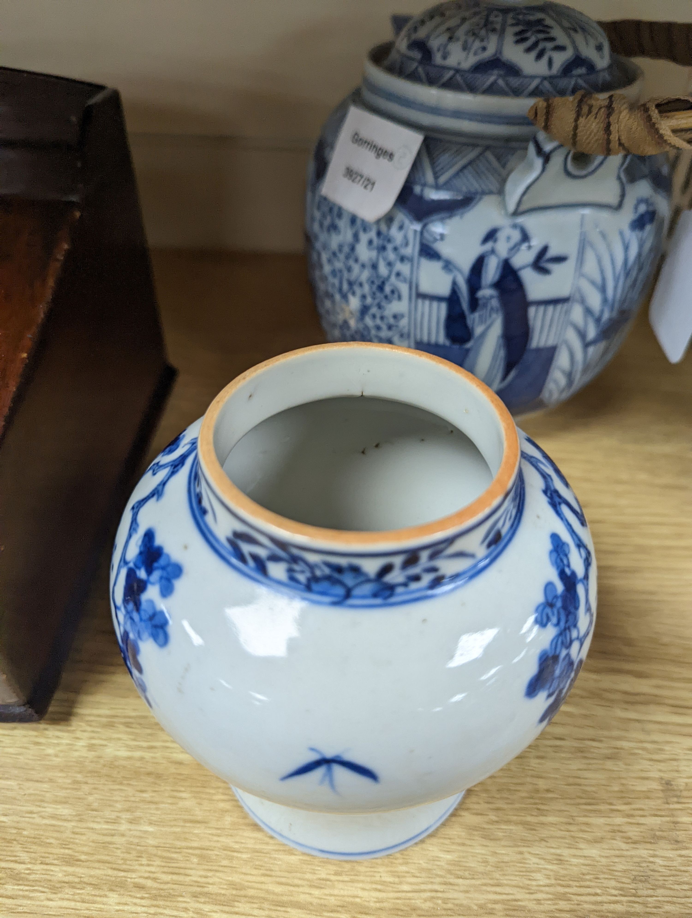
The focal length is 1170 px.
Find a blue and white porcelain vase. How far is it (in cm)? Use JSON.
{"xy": [353, 593], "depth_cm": 27.5}
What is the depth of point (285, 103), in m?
0.572
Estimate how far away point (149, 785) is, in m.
0.365
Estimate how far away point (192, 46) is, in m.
0.547
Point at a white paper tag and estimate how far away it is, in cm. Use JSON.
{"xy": [369, 163], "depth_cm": 41.9}
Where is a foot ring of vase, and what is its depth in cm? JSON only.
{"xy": [346, 828], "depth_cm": 34.1}
